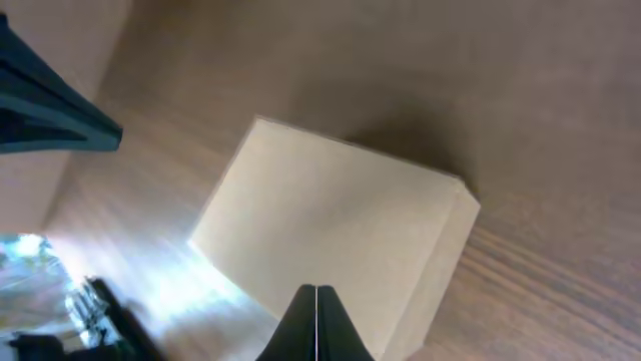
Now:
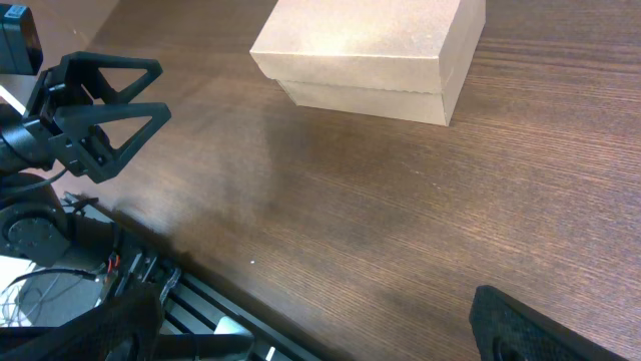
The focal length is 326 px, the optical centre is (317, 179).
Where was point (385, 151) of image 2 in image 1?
hidden
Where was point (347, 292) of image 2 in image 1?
out of view
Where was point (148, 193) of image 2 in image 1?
[151, 303]
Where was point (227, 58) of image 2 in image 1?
[212, 158]
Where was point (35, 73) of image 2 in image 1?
out of view
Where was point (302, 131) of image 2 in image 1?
hidden
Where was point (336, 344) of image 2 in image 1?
out of view
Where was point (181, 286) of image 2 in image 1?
out of view
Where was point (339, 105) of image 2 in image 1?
hidden
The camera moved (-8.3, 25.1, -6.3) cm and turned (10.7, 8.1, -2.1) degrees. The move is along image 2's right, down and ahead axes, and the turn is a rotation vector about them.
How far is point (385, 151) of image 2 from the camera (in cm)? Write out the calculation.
Match in image 1: hidden, so can't triangulate
Estimated depth ≈ 34.4 cm
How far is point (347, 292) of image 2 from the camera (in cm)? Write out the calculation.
Match in image 1: out of view, so can't triangulate
Estimated depth ≈ 30.3 cm
